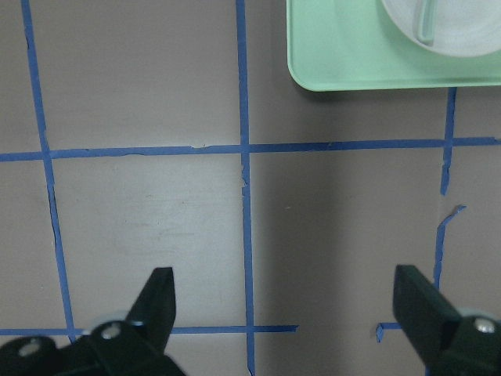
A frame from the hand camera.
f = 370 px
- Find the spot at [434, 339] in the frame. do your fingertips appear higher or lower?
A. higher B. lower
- A.
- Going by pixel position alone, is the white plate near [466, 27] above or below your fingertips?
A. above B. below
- A.
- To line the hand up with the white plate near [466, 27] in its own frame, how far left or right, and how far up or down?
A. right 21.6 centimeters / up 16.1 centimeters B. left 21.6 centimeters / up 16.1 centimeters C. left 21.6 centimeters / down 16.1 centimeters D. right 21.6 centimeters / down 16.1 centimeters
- A.
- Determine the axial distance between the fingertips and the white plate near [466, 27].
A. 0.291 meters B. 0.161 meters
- A.
